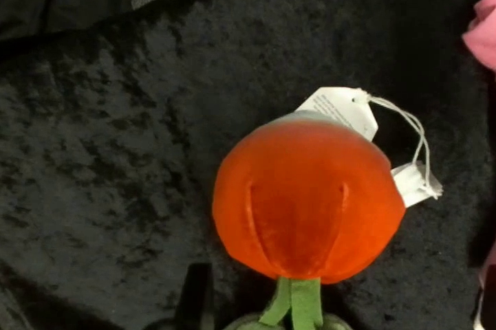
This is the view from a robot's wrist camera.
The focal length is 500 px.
Going from the bottom of the image toward the top, which do you get to later: the red-orange plush or the white tag at (339, 102)? the white tag
Swinging the camera left or right: which one points it more away from the white tag at (339, 102)? left
